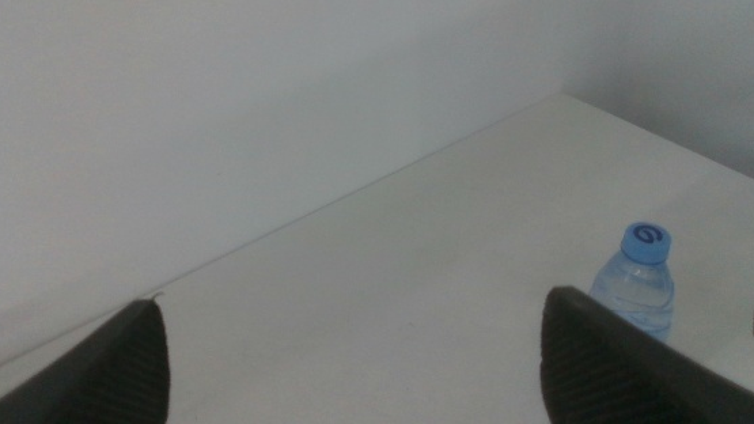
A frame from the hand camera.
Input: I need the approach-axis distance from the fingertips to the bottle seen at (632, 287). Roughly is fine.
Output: about 11 inches
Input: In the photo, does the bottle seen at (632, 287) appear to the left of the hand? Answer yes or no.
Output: no
